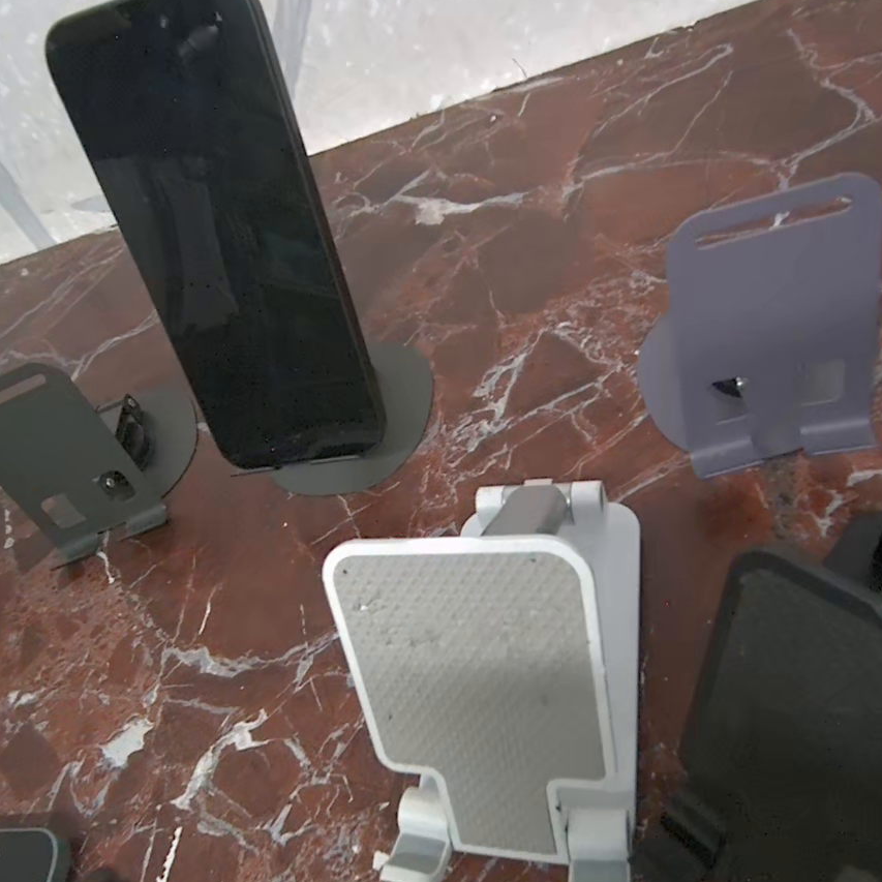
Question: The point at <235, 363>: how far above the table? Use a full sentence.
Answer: Measured up from the table, the point at <235, 363> is at 7.1 cm.

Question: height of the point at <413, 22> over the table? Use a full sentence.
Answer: Relative to the table, the height of the point at <413, 22> is 3.4 cm.

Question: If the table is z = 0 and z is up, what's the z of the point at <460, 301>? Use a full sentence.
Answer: The point at <460, 301> is 0.0 cm above the table.

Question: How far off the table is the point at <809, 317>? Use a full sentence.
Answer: The point at <809, 317> is 5.4 cm above the table.

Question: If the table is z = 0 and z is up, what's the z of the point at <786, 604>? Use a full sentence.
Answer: Relative to the table, the height of the point at <786, 604> is 9.2 cm.

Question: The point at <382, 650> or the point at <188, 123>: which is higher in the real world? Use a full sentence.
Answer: Of the point at <382, 650> and the point at <188, 123>, the point at <188, 123> is higher.

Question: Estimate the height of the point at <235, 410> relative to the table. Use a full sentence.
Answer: The point at <235, 410> is 5.5 cm above the table.

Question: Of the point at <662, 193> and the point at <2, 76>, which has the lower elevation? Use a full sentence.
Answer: The one that's lower is the point at <662, 193>.

